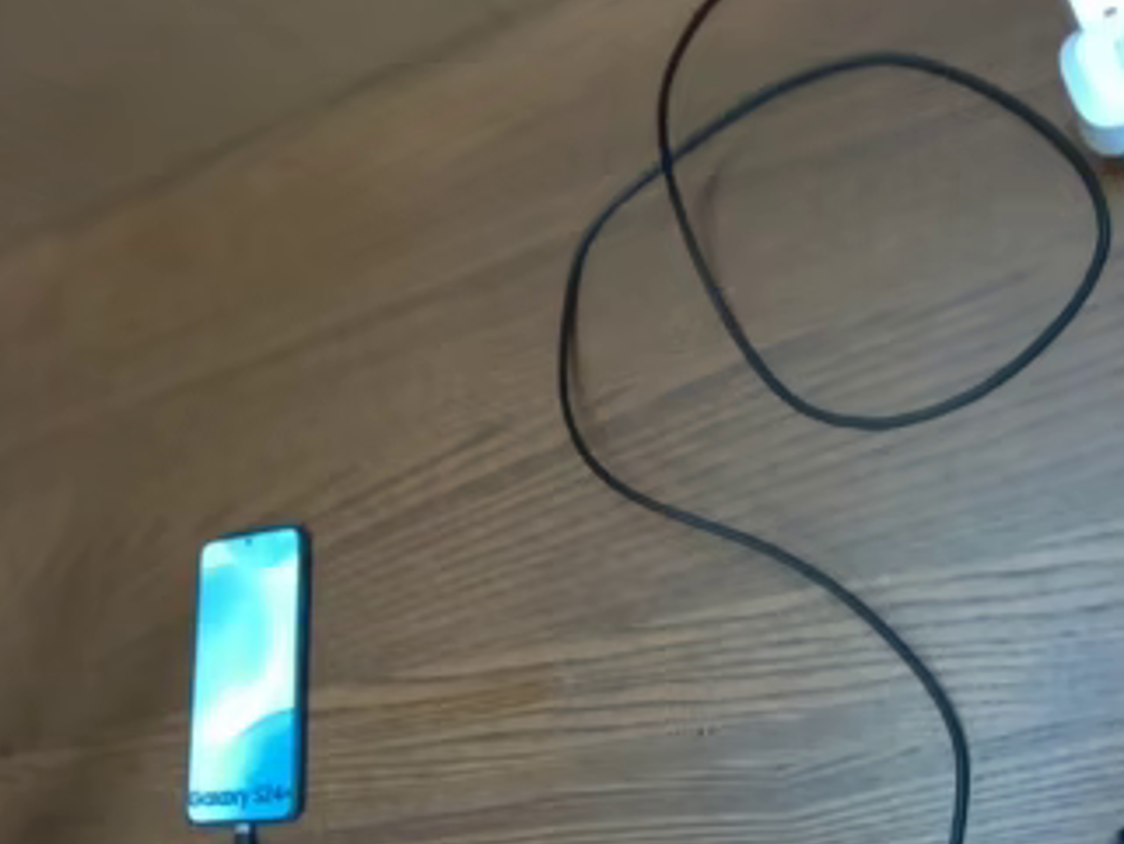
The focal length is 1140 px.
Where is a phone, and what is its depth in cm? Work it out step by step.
Position in the image: (253, 579)
Endpoints: (244, 822), (251, 535)
Size in pixels = sqrt((251 - 244)^2 + (822 - 535)^2) = 287 px
Actual size: about 15.6 cm
Depth = focal length * actual size / size in pixels = 1140 * 15.6 / 287 = 62.0 cm
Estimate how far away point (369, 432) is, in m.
0.640
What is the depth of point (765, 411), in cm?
53.6
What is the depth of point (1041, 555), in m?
0.464
